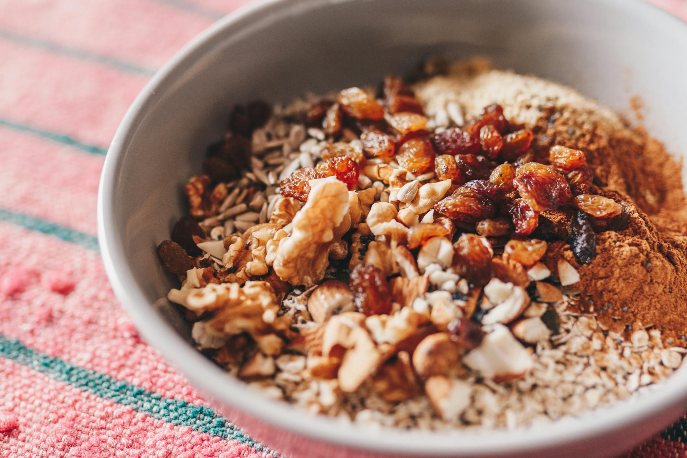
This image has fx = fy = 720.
Estimate depth: the chopped walnut @ (315, 235). A rough figure will do.
=> Somewhere near 16 cm.
